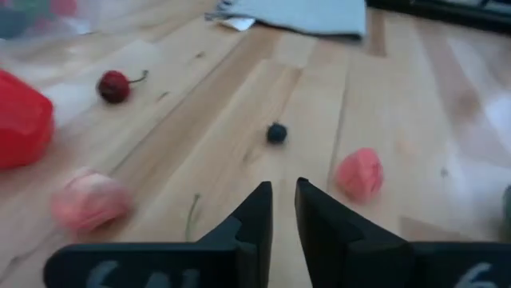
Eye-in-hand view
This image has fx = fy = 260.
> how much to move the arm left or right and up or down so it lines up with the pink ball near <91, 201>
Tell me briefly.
Just 8.4 cm to the left and 0.6 cm down.
